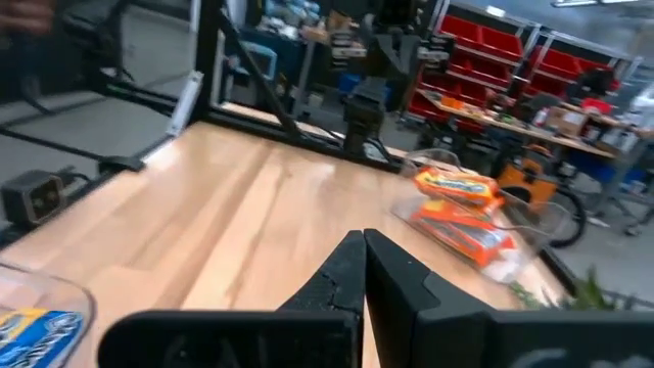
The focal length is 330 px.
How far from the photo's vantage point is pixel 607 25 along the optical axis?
4249 millimetres

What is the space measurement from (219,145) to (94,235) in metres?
0.318

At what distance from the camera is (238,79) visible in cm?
276.9

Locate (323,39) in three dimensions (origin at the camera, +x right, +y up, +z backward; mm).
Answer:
(-44, 1192, -2685)

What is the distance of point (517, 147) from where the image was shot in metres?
3.112

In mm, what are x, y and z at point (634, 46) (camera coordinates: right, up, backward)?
(3930, 1793, -4225)

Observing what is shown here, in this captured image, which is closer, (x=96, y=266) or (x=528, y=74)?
(x=96, y=266)

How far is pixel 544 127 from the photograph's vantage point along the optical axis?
10.866 ft

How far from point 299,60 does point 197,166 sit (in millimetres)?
2437

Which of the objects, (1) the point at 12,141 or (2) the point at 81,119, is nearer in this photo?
(1) the point at 12,141

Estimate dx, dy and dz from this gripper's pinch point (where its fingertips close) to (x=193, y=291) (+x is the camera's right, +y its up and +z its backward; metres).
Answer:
(-0.148, -0.089, -0.225)

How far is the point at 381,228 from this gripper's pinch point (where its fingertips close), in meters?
0.439

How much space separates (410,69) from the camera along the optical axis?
44.1 centimetres

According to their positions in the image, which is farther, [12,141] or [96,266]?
[12,141]

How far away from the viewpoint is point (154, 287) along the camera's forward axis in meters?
0.325

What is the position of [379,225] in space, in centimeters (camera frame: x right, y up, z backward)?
(8.4, -6.5, -54.7)

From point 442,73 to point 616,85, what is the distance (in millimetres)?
4919

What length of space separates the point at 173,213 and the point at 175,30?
5.709 meters

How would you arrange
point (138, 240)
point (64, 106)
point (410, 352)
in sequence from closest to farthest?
point (410, 352) → point (138, 240) → point (64, 106)

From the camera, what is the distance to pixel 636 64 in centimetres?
414.7

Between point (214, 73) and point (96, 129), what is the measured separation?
7.198 ft

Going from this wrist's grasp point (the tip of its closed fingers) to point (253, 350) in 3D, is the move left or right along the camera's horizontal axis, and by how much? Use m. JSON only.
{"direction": "left", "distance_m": 0.019}

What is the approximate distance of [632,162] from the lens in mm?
2979

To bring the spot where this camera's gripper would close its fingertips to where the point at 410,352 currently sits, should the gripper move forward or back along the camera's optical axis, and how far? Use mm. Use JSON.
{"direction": "back", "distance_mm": 48}

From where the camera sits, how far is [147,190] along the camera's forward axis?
1.500 feet

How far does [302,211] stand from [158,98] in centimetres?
47.5

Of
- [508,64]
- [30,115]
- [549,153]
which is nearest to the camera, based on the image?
[30,115]
